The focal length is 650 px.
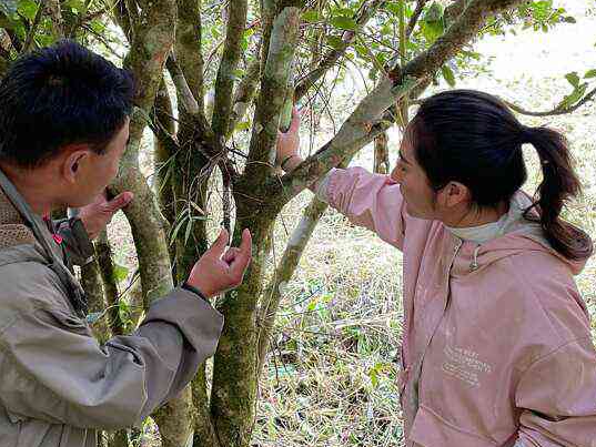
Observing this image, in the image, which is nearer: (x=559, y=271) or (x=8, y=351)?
(x=8, y=351)

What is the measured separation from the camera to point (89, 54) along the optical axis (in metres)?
1.17

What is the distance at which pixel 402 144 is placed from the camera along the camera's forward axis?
4.89 feet

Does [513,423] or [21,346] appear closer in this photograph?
[21,346]

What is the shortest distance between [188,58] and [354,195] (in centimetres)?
65

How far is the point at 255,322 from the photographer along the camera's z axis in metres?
1.97

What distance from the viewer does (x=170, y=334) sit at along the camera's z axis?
1.24 metres

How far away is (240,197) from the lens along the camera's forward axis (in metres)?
1.75

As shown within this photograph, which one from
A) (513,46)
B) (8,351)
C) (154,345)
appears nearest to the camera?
(8,351)

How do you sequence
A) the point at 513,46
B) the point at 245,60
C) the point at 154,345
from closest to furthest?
1. the point at 154,345
2. the point at 245,60
3. the point at 513,46

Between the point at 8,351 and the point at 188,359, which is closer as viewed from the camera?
the point at 8,351

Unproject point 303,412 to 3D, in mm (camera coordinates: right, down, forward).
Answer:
(32, 1131, 3920)

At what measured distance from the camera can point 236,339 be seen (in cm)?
183

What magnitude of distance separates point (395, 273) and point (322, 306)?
2.21 ft

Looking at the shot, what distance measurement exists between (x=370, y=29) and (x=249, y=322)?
149 cm

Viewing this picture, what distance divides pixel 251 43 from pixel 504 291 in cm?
283

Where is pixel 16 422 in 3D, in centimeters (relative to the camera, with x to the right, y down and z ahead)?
(-49, 34, 111)

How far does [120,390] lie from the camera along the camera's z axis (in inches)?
43.3

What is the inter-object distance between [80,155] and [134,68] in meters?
0.47

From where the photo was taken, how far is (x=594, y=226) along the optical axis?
561cm

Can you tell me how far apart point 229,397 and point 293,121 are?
838mm

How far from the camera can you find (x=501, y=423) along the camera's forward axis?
4.52ft

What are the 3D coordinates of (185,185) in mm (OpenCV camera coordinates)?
(-333, -112, 1927)
